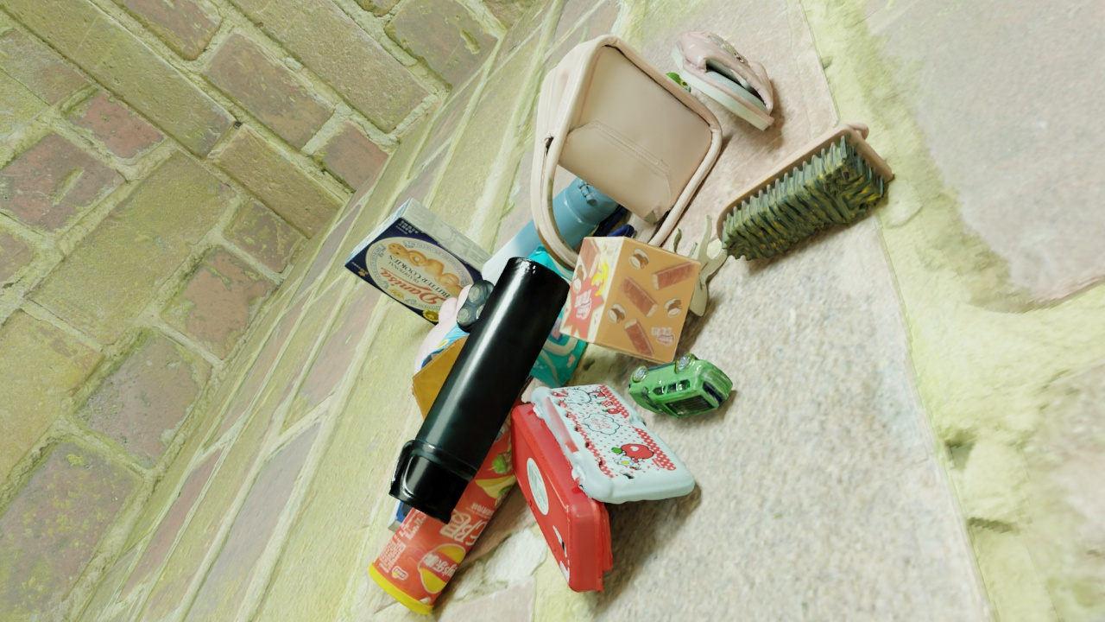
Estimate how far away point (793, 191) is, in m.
0.616
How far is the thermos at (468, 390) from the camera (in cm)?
72.7
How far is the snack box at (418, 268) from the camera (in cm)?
118.1
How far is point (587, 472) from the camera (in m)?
0.596
